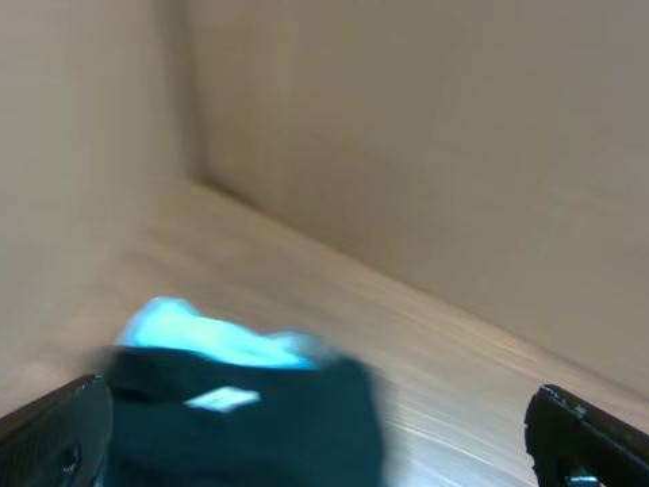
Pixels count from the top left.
Is the distance from the camera to the T-shirt near column 246, row 420 greater than the distance to point column 568, row 438? True or false? Answer: true
How far is the light blue shirt near column 199, row 332 from where the picture was taken in centimeters? Answer: approximately 47.7 cm
30 cm: is point column 194, row 261 farther than that from the camera? True or false? Answer: true
Check: the small white neck label near column 222, row 399 nearer than 29 cm to camera? True or false? Answer: false
How far does the camera sit from point column 410, row 286 in centimeters? Answer: approximately 56.6 cm
distance from camera to point column 46, row 62 in centimeters? Answer: approximately 34.7 cm
